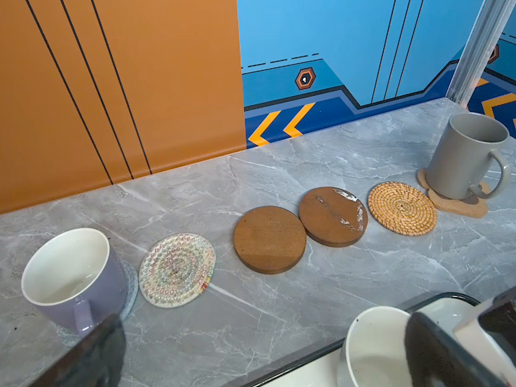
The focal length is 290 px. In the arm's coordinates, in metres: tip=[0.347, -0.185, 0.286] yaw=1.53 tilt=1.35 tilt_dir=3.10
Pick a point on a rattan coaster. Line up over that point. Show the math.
Rattan coaster: at (401, 207)
Where the gripper would land: below the image
Offset right in the image: about 0.231 m
Offset up in the image: about 0.288 m
Image right, in the arm's axes = (cos(yaw), sin(yaw)) = (cos(1.53), sin(1.53)) = (0.041, 0.999)
Image up, in the arm's axes = (-sin(yaw), cos(yaw)) = (-0.999, 0.041)
Move = offset right * image right + offset up * image up = 0.231 * (0.041, 0.999) + 0.288 * (-0.999, 0.041) = (-0.278, 0.243) m
New position = tip + move = (0.347, -0.185) + (-0.278, 0.243) = (0.069, 0.058) m
Distance to move = sqrt((-0.278)^2 + 0.243^2) = 0.369 m
Lined up before the move (within 0.02 m)? 0.369 >= 0.02, so no
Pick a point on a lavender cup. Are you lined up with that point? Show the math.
Lavender cup: at (74, 266)
Where the gripper would land: below the image
Offset right in the image: about -0.236 m
Offset up in the image: about 0.169 m
Image right, in the arm's axes = (cos(yaw), sin(yaw)) = (cos(1.53), sin(1.53)) = (0.041, 0.999)
Image up, in the arm's axes = (-sin(yaw), cos(yaw)) = (-0.999, 0.041)
Move = offset right * image right + offset up * image up = -0.236 * (0.041, 0.999) + 0.169 * (-0.999, 0.041) = (-0.179, -0.229) m
New position = tip + move = (0.347, -0.185) + (-0.179, -0.229) = (0.168, -0.414) m
Distance to move = sqrt((-0.179)^2 + (-0.229)^2) = 0.291 m
Lined up (within 0.02 m)? 0.291 >= 0.02, so no
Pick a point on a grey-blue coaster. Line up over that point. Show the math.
Grey-blue coaster: at (132, 280)
Where the gripper would land: below the image
Offset right in the image: about -0.176 m
Offset up in the image: about 0.172 m
Image right, in the arm's axes = (cos(yaw), sin(yaw)) = (cos(1.53), sin(1.53)) = (0.041, 0.999)
Image up, in the arm's axes = (-sin(yaw), cos(yaw)) = (-0.999, 0.041)
Move = offset right * image right + offset up * image up = -0.176 * (0.041, 0.999) + 0.172 * (-0.999, 0.041) = (-0.179, -0.169) m
New position = tip + move = (0.347, -0.185) + (-0.179, -0.169) = (0.168, -0.354) m
Distance to move = sqrt((-0.179)^2 + (-0.169)^2) = 0.246 m
Lined up before the move (within 0.02 m)? 0.246 >= 0.02, so no
